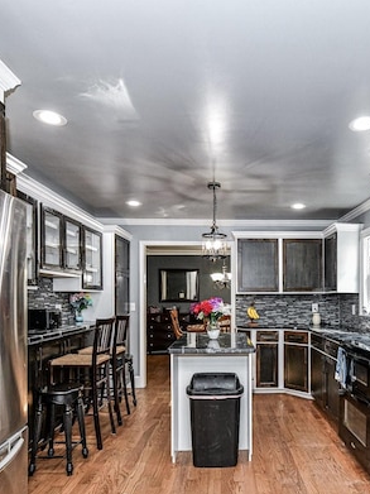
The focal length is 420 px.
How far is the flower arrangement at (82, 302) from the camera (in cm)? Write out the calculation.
Endpoints: (68, 302), (92, 302)
Actual span ≈ 28.9 cm
Span in the image = 92 − 68 = 24 px
Distance from the camera = focal length × actual span ÷ span in the image = 420 × 28.9 ÷ 24 = 505.8 cm
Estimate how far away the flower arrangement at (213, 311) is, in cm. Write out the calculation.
Endpoints: (191, 312), (230, 312)
Actual span ≈ 33.8 cm
Span in the image = 230 − 191 = 39 px
Distance from the camera = focal length × actual span ÷ span in the image = 420 × 33.8 ÷ 39 = 364.0 cm
